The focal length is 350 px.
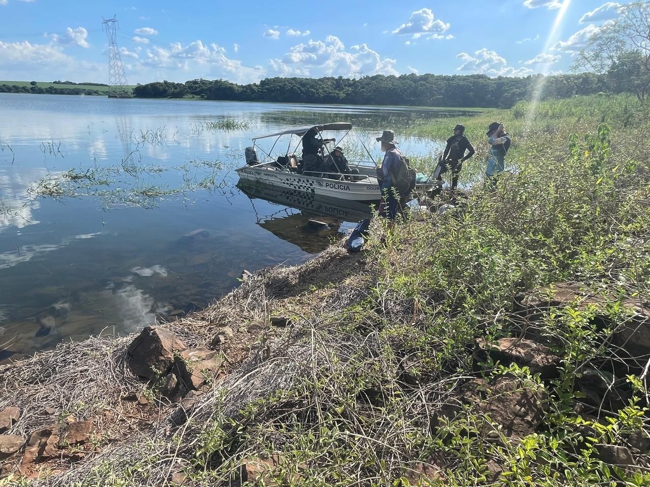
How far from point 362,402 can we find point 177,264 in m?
6.58

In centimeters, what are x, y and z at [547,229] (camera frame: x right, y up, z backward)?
(239, 15, -379)

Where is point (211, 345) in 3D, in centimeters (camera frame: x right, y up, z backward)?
(-148, -133, -461)

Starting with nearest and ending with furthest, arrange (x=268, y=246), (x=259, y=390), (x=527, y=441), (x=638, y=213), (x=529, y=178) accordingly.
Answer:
(x=527, y=441) → (x=259, y=390) → (x=638, y=213) → (x=529, y=178) → (x=268, y=246)

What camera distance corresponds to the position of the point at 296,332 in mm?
3711

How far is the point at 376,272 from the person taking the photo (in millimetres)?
5070

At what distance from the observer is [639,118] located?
1149cm

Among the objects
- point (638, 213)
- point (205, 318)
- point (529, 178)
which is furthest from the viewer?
point (205, 318)

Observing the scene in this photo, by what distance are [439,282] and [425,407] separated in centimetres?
127

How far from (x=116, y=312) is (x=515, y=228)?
6.31m

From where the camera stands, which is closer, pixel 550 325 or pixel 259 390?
pixel 550 325

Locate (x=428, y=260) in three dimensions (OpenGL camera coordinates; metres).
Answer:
(1.23, -0.20, -4.20)

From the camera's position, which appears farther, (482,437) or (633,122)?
(633,122)

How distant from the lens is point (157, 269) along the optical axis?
7762 mm

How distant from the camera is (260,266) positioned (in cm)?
821

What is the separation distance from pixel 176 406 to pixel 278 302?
2497mm

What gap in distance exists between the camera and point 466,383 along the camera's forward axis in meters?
2.55

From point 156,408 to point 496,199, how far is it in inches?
185

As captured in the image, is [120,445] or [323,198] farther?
[323,198]

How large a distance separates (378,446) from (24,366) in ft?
15.6

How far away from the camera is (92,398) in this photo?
381 cm

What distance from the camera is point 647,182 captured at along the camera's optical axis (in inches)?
176

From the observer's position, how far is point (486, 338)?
8.65ft
